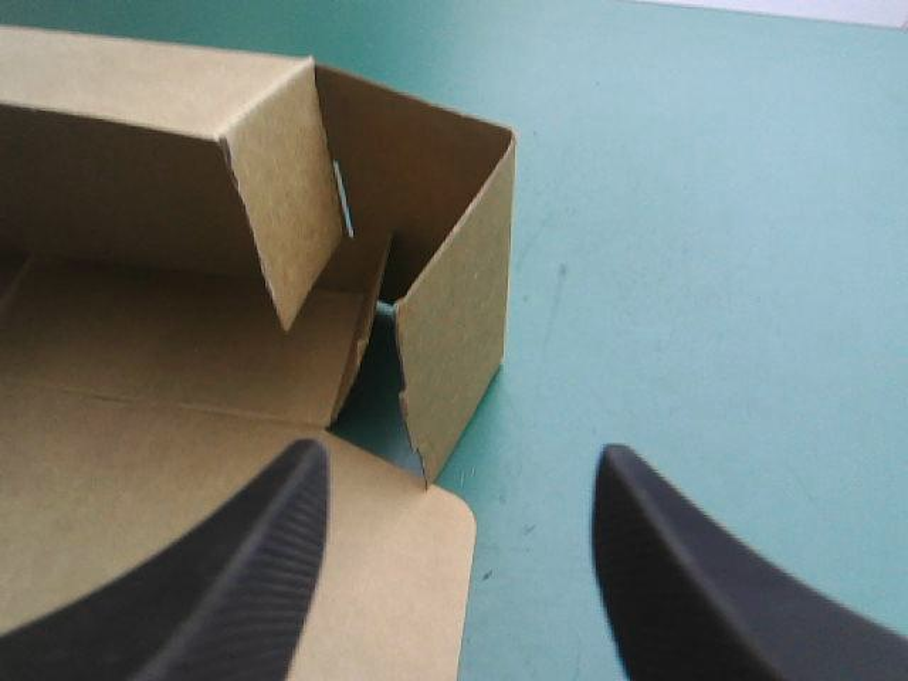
1. Depth reading at the box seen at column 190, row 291 in centimeters?
approx. 47.6 cm
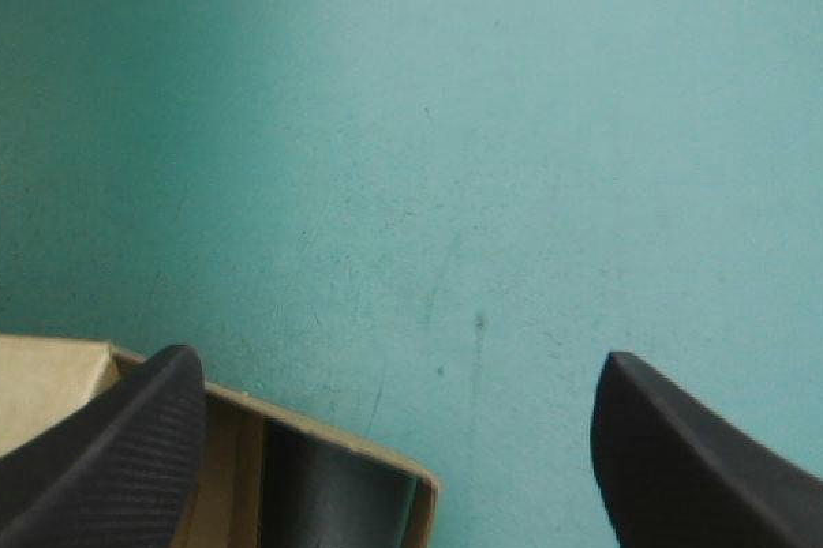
2. Depth reading at the box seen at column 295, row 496 in centimeters?
approx. 36.1 cm
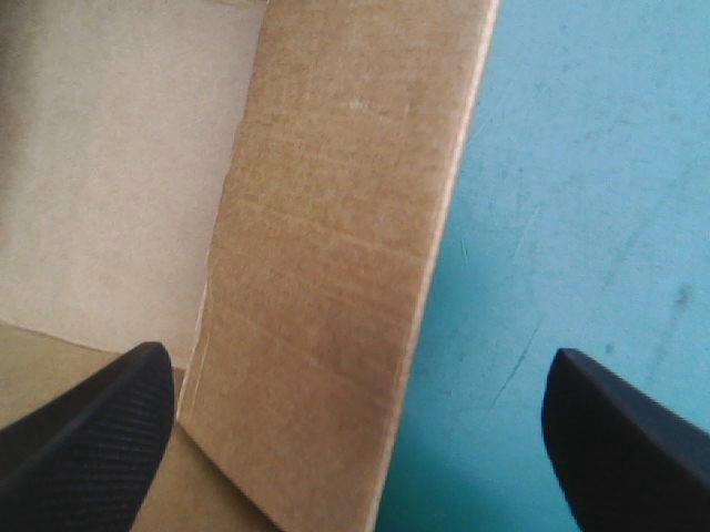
3. Depth reading at the box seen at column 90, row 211 in centimeters?
approx. 26.1 cm
